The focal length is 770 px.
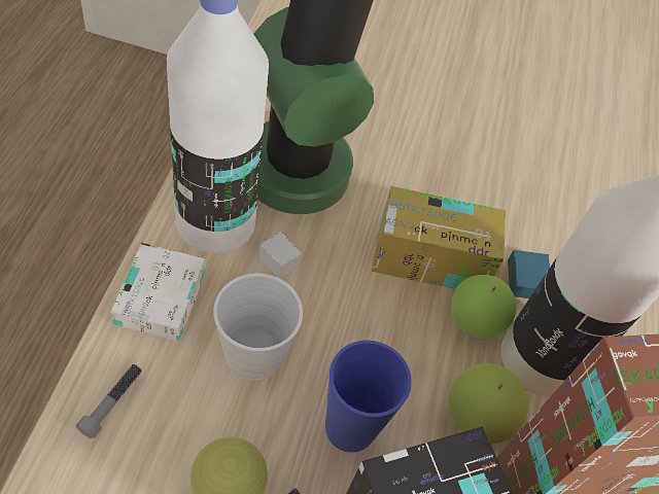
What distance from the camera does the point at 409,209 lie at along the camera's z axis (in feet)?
2.662

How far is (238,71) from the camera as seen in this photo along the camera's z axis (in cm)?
64.2

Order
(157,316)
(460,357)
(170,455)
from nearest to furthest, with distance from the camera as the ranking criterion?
(170,455) < (157,316) < (460,357)

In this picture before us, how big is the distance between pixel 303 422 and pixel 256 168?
0.824 feet

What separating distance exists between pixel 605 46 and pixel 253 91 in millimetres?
679

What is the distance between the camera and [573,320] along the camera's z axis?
0.678 metres

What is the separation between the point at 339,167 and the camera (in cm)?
88.1

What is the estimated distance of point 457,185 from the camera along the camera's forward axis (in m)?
0.935

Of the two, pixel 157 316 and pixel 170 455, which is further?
pixel 157 316

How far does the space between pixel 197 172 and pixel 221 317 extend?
0.139 m

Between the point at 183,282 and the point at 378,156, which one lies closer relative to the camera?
the point at 183,282

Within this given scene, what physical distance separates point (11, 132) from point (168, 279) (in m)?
1.537

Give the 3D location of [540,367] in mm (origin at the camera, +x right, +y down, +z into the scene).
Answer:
(205, 118, 751)

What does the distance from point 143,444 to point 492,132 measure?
22.82 inches

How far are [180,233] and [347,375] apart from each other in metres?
0.259

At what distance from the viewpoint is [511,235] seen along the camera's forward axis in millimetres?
902

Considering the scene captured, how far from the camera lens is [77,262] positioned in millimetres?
1895

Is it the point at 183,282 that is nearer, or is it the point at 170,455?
the point at 170,455

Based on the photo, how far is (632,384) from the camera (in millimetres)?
464

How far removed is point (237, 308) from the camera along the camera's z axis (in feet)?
2.446

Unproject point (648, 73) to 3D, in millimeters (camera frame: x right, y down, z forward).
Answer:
(455, -248, 1103)

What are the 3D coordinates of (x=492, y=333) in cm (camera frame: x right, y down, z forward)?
(16.6, 8.8, 78.4)

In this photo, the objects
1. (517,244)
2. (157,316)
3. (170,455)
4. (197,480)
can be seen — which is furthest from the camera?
(517,244)
